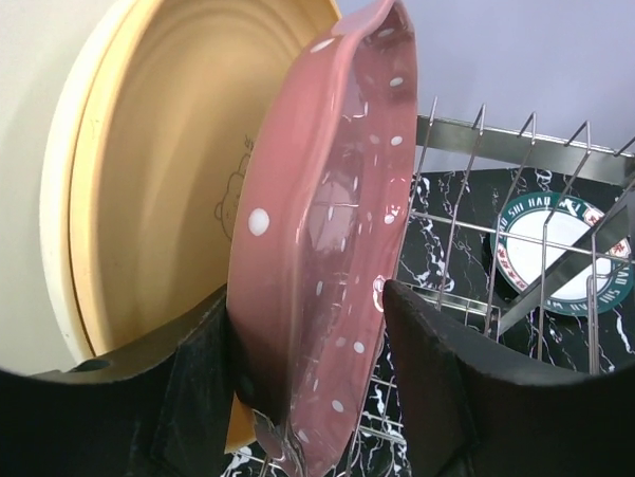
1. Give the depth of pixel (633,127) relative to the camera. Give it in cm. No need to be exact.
61 cm.
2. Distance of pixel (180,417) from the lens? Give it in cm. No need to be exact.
7 cm.
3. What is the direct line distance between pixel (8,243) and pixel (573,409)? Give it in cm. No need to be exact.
16 cm.
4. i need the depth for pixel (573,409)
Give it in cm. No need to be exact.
4 cm.
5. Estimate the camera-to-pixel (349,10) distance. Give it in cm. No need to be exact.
44 cm.
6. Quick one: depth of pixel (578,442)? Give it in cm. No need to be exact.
4 cm.
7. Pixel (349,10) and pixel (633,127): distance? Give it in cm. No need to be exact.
49 cm.
